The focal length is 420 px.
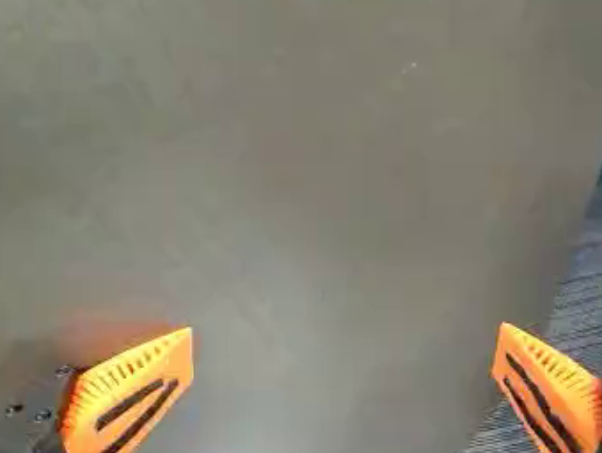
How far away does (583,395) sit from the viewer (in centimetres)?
12.6

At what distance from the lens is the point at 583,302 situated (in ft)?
3.165

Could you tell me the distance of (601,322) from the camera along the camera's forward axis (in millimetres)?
926

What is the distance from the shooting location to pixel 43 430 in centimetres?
11.8

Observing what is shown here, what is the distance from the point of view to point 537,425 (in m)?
0.141

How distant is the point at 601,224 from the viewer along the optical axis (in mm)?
1082

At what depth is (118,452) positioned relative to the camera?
146 millimetres
